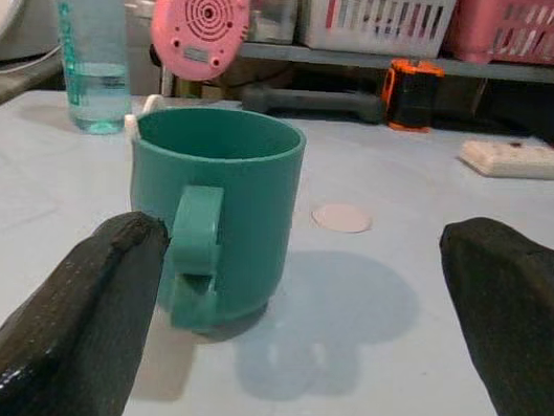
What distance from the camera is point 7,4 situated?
61.6 centimetres

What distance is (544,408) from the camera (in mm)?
69

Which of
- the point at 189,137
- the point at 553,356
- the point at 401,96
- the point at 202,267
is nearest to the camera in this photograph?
the point at 553,356

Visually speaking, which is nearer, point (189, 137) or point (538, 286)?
point (538, 286)

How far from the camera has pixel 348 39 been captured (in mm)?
618

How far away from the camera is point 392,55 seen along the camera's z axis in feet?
2.101

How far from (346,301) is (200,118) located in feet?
0.418

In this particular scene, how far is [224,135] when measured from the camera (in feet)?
0.752

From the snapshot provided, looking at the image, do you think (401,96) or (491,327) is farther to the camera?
(401,96)

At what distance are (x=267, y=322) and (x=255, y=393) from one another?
0.043 meters

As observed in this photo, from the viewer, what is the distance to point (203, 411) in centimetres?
16.6

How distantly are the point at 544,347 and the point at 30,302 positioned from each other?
0.079 m

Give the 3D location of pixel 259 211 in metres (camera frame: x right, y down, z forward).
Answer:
(-0.007, 0.001, 0.170)

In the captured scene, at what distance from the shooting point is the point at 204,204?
5.98 inches

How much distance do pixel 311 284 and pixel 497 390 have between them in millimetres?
169

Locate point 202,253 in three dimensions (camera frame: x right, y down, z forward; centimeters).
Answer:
(-2.5, 1.5, 14.1)

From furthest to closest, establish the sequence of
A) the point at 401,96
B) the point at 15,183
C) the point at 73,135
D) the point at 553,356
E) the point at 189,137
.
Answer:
the point at 401,96 > the point at 73,135 > the point at 15,183 > the point at 189,137 > the point at 553,356

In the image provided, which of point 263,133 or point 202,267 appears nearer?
point 202,267

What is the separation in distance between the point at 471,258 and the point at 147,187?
12.5 centimetres

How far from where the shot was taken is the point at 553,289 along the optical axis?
0.225 feet

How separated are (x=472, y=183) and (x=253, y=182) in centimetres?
33.6

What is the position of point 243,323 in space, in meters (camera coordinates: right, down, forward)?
(-0.017, 0.058, 0.213)

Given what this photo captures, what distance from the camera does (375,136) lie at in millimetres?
540
